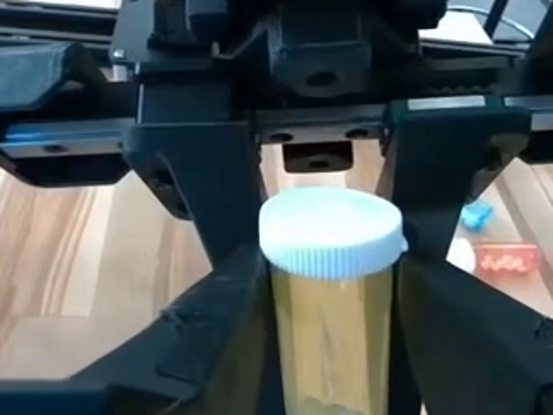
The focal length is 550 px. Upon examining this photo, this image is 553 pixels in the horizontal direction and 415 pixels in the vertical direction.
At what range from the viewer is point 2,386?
36 mm

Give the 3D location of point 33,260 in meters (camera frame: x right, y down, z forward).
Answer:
(-0.151, 0.032, 0.349)

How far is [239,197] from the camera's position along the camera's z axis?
0.126 meters

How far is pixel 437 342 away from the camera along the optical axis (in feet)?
0.286

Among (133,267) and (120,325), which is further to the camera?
(133,267)

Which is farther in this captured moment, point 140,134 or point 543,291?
point 543,291

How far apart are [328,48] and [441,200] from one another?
1.84 inches

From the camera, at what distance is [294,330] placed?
0.105m

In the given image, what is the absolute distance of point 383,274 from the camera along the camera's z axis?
0.101 m

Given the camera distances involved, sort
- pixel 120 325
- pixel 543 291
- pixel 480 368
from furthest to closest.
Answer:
pixel 543 291, pixel 120 325, pixel 480 368

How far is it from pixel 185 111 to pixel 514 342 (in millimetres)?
85

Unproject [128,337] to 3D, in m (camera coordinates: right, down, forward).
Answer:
(-0.084, 0.074, 0.324)

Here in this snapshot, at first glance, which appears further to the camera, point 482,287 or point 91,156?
point 91,156

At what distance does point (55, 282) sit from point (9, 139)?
0.220 meters

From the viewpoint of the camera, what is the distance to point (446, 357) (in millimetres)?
84

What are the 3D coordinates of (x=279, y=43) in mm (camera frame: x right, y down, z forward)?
(1, -37, 121)

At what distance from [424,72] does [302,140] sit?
0.038m

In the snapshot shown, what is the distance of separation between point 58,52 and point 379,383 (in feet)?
0.343

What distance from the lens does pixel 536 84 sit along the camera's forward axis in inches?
5.55

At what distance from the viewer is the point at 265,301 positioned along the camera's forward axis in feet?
0.307

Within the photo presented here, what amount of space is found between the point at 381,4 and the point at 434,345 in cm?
8.3

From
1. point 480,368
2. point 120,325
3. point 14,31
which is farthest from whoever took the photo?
point 14,31

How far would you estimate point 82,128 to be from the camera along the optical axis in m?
0.141
